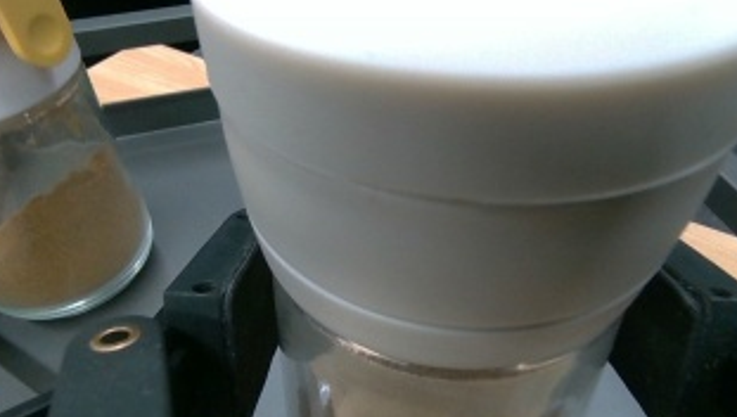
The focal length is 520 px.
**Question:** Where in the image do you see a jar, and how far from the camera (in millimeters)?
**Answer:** (491, 155), 39 mm

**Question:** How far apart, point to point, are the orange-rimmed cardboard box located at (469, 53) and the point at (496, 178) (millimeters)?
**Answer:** This photo doesn't show any orange-rimmed cardboard box.

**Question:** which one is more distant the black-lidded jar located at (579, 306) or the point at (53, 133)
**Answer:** I can't find the black-lidded jar in this picture.

